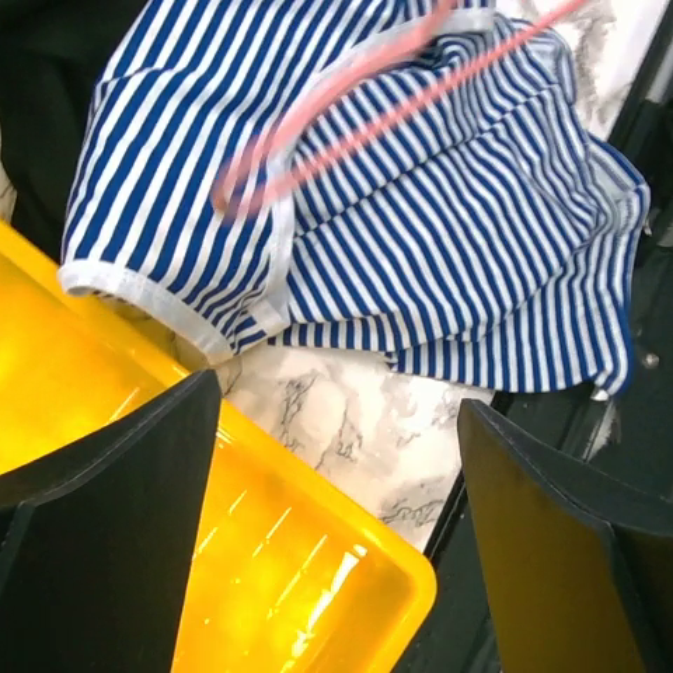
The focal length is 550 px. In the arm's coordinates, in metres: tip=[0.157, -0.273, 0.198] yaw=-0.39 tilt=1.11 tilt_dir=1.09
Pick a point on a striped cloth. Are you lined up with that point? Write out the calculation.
Striped cloth: pixel (463, 248)
Spot straight below the gripper: (295, 445)
Error right in the image ≈ 0.092 m
Error up in the image ≈ 0.109 m
Image right, in the arm's axes = (cos(yaw), sin(yaw)) = (cos(-0.39), sin(-0.39)) = (0.925, -0.380)
Image up, in the arm's axes = (-sin(yaw), cos(yaw)) = (0.380, 0.925)
Move = error right × image right + error up × image up = 0.092 × (0.925, -0.380) + 0.109 × (0.380, 0.925) = (0.127, 0.066) m
Target = tip + move = (0.157, -0.273) + (0.127, 0.066) = (0.284, -0.207) m
Length of the move = √(0.127² + 0.066²) = 0.143 m
Lined up (within 0.02 m)? 0.143 ≥ 0.02, so no
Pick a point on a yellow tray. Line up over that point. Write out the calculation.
Yellow tray: pixel (304, 585)
Spot straight below the gripper: (295, 445)
Error right in the image ≈ 0.006 m
Error up in the image ≈ -0.078 m
Image right, in the arm's axes = (cos(yaw), sin(yaw)) = (cos(-0.39), sin(-0.39)) = (0.925, -0.380)
Image up, in the arm's axes = (-sin(yaw), cos(yaw)) = (0.380, 0.925)
Move = error right × image right + error up × image up = 0.006 × (0.925, -0.380) + (-0.078) × (0.380, 0.925) = (-0.024, -0.074) m
Target = tip + move = (0.157, -0.273) + (-0.024, -0.074) = (0.133, -0.347) m
Length of the move = √((-0.024)² + (-0.074)²) = 0.078 m
Lined up to begin with (within 0.02 m)? 0.078 ≥ 0.02, so no
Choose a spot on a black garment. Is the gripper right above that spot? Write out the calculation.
Black garment: pixel (42, 49)
Spot straight below the gripper: (295, 445)
Error right in the image ≈ -0.130 m
Error up in the image ≈ 0.183 m
Image right, in the arm's axes = (cos(yaw), sin(yaw)) = (cos(-0.39), sin(-0.39)) = (0.925, -0.380)
Image up, in the arm's axes = (-sin(yaw), cos(yaw)) = (0.380, 0.925)
Move = error right × image right + error up × image up = -0.130 × (0.925, -0.380) + 0.183 × (0.380, 0.925) = (-0.051, 0.219) m
Target = tip + move = (0.157, -0.273) + (-0.051, 0.219) = (0.106, -0.054) m
Length of the move = √((-0.051)² + 0.219²) = 0.225 m
Lined up (within 0.02 m)? 0.225 ≥ 0.02, so no
